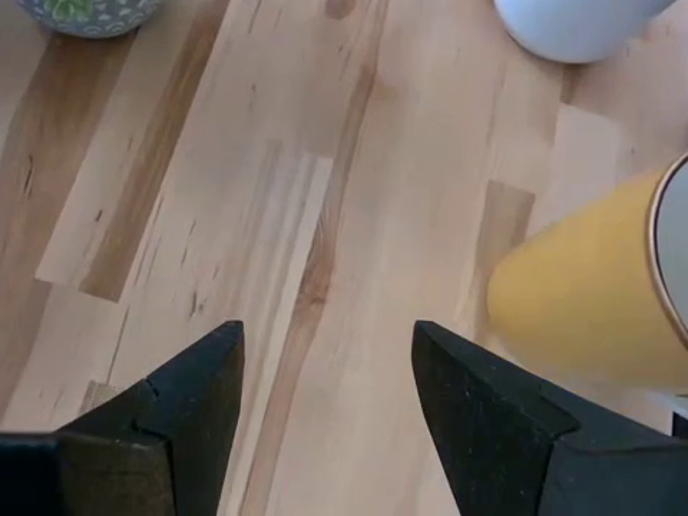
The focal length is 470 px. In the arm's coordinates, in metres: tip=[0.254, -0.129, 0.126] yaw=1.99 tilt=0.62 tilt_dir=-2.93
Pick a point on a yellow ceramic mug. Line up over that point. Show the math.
Yellow ceramic mug: at (619, 291)
Where the gripper would land: (275, 366)
Gap right in the picture ≈ 0.114 m
Gap up in the picture ≈ 0.022 m
Picture right, in the arm's axes = (cos(yaw), sin(yaw)) = (cos(1.99), sin(1.99)) = (-0.407, 0.913)
Picture up, in the arm's axes = (-sin(yaw), cos(yaw)) = (-0.913, -0.407)
Move = gap right × picture right + gap up × picture up = 0.114 × (-0.407, 0.913) + 0.022 × (-0.913, -0.407) = (-0.066, 0.095) m
Goal = tip + move = (0.254, -0.129) + (-0.066, 0.095) = (0.188, -0.034) m
Length of the move = √((-0.066)² + 0.095²) = 0.116 m
Lined up already (within 0.02 m)? 0.116 ≥ 0.02, so no
